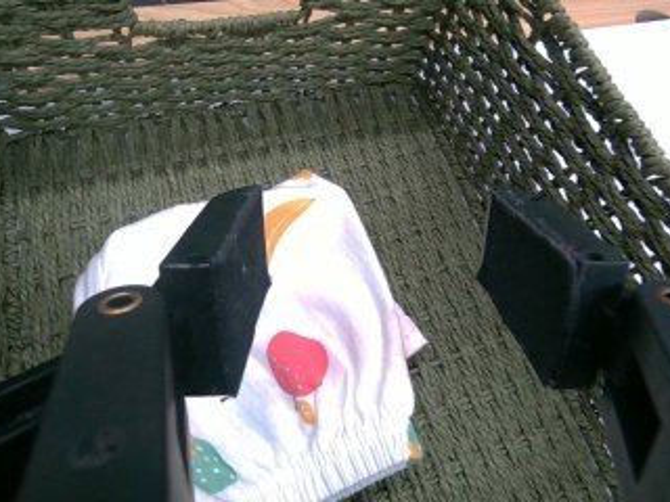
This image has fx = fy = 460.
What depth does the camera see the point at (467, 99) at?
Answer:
approx. 255 mm
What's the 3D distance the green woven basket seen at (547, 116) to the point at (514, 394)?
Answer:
approx. 136 mm
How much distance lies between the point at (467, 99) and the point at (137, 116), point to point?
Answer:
approx. 191 mm
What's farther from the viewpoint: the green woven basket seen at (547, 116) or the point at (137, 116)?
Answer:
the point at (137, 116)
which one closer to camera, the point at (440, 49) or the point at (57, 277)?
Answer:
the point at (57, 277)
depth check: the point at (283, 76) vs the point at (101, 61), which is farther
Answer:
the point at (283, 76)
